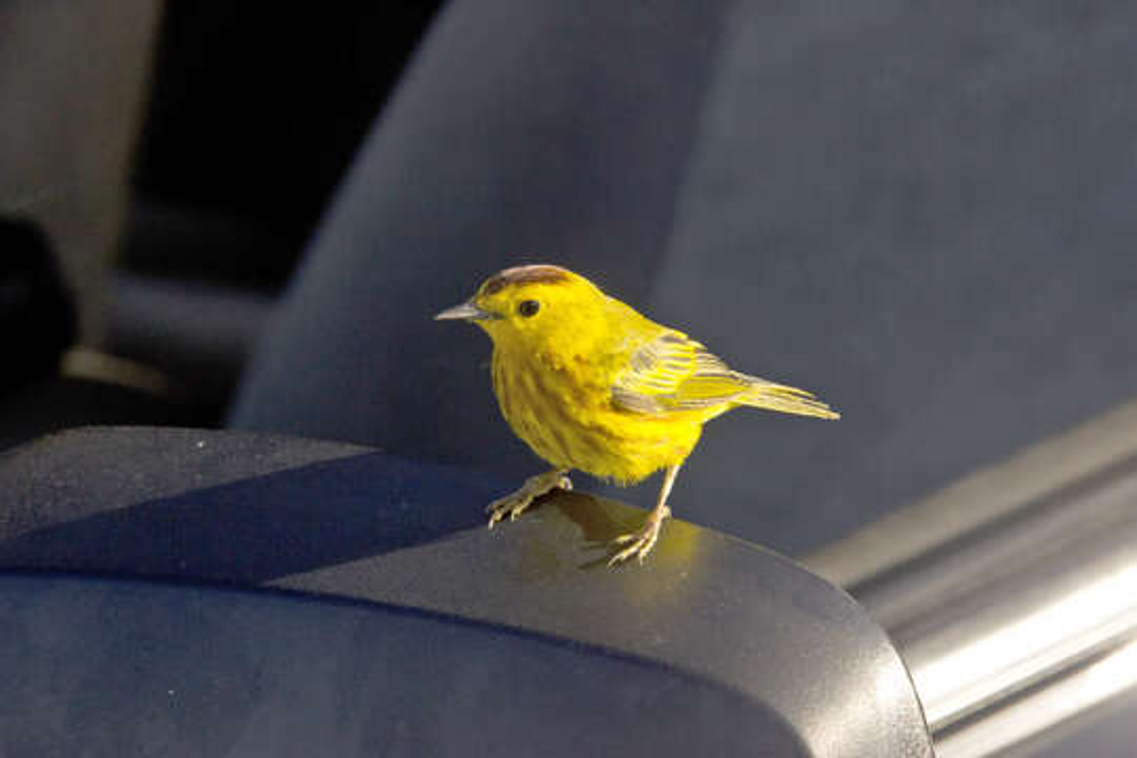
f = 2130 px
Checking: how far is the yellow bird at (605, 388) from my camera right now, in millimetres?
Around 587 millimeters.
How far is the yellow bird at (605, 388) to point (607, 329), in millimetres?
Around 17 millimeters.
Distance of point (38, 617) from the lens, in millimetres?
Around 610 millimeters.
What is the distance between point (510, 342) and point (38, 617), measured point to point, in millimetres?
Around 160 millimeters.
